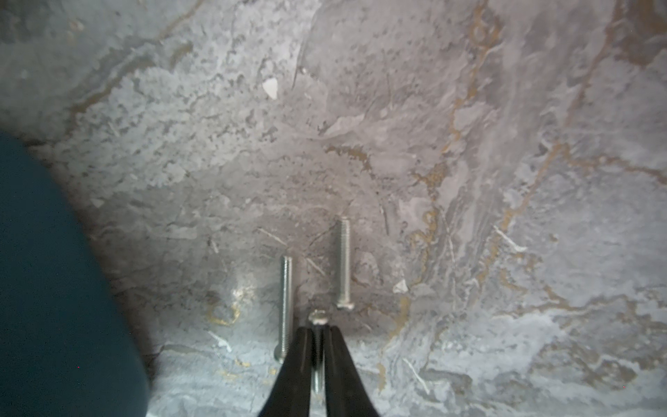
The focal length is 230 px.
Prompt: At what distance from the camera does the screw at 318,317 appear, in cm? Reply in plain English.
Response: The camera is separated from the screw at 318,317 by 10 centimeters.

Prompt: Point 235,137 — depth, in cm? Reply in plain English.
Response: Seen from the camera, point 235,137 lies at a depth of 8 centimeters.

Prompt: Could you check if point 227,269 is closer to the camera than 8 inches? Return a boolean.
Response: True

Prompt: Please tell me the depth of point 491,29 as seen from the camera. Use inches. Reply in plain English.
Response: Looking through the camera, point 491,29 is about 3 inches away.

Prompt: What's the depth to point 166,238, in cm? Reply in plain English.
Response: The estimated depth of point 166,238 from the camera is 9 centimeters.

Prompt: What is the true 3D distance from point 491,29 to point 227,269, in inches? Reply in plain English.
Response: The 3D distance between point 491,29 and point 227,269 comes to 5 inches.

